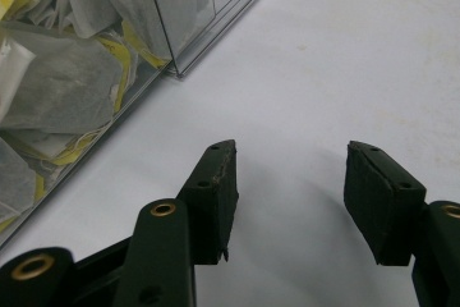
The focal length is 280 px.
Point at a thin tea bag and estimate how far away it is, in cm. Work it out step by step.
Position in the image: (63, 100)
Opposite edges: (57, 132), (66, 36)
Span in pixels = sqrt((66 - 57)**2 + (132 - 36)**2) = 96 px
Actual span ~ 3.5 cm
Distance = focal length * actual span / span in pixels = 280 * 3.5 / 96 = 10.2 cm
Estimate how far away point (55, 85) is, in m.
0.10
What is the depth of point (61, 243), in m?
0.10
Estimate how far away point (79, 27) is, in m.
0.10
